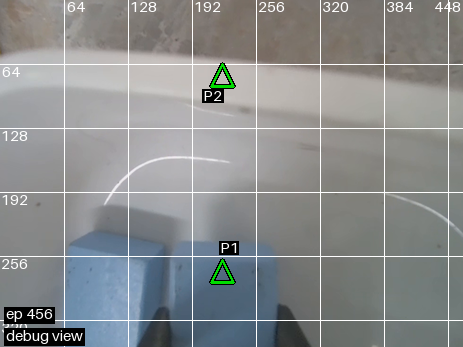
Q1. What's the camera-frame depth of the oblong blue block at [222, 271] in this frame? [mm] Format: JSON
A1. {"answer_mm": 83}

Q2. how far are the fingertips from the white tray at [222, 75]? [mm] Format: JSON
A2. {"answer_mm": 78}

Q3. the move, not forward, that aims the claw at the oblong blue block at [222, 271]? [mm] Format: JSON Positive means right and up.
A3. {"right_mm": 0, "up_mm": 22}

